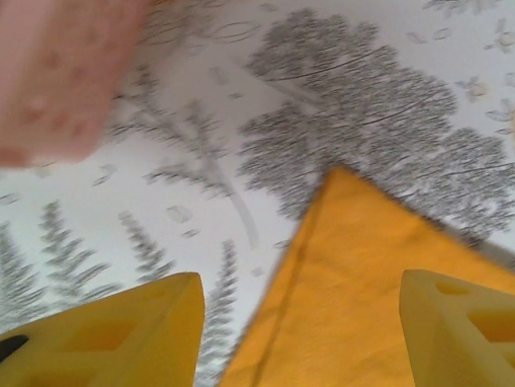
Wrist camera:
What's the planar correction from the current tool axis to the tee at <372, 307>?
right by 1.2 inches; down by 2.2 inches
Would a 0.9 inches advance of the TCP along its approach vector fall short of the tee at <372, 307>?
yes
